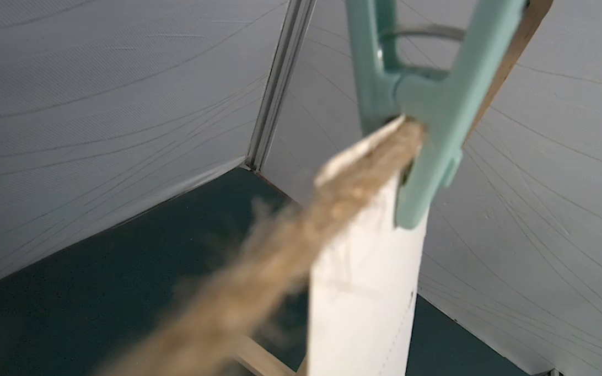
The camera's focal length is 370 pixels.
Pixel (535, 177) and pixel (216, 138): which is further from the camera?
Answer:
pixel (216, 138)
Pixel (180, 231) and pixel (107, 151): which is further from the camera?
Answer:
pixel (180, 231)
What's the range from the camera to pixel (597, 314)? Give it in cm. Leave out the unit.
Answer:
56.7
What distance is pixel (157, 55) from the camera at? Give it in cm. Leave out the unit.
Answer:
49.4
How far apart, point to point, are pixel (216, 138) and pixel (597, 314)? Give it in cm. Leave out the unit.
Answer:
72.0
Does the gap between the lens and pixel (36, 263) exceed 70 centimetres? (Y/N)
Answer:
N.
